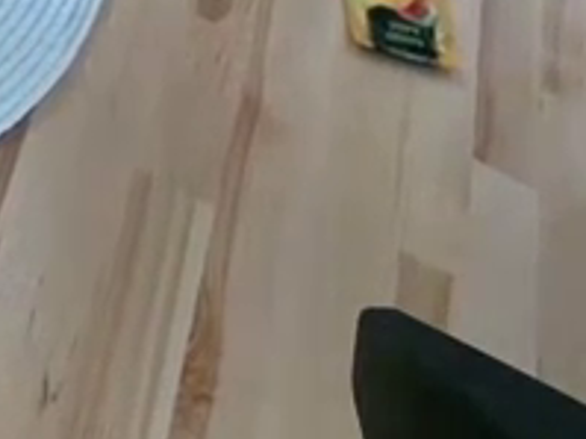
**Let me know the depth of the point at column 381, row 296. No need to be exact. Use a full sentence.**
The depth of the point at column 381, row 296 is 45 cm.

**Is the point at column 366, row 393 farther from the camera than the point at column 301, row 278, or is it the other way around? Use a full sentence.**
Checking the point at column 366, row 393 against the point at column 301, row 278, the farther from the camera turns out to be the point at column 301, row 278.

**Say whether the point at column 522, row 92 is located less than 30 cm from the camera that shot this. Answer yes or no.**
no

